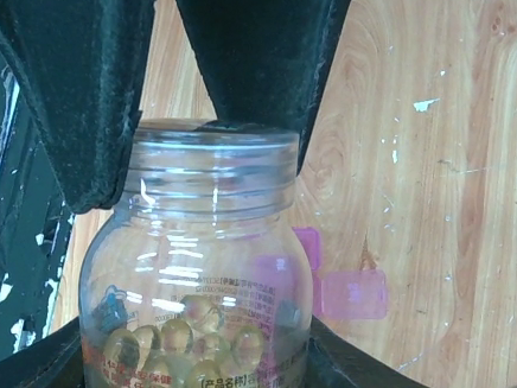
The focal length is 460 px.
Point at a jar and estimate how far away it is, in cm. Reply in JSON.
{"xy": [196, 291], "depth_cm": 8.0}
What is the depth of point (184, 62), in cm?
33.4
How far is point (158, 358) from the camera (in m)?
0.08
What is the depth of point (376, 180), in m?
0.31
